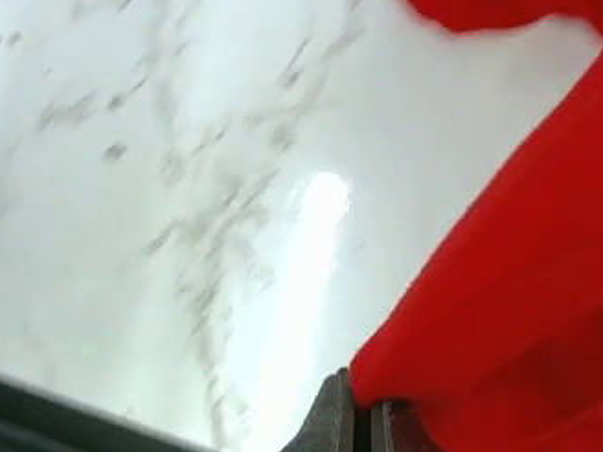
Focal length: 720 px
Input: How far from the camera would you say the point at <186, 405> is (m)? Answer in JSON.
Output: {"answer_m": 0.383}
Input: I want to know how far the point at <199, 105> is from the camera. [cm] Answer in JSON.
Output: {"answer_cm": 38.3}
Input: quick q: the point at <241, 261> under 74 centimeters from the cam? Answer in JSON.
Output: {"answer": true}
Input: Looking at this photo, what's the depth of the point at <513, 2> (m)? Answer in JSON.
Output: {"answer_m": 0.329}
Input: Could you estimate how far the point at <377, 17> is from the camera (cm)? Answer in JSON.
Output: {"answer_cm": 35.6}
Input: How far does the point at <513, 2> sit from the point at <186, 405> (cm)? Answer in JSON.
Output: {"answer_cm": 25.8}
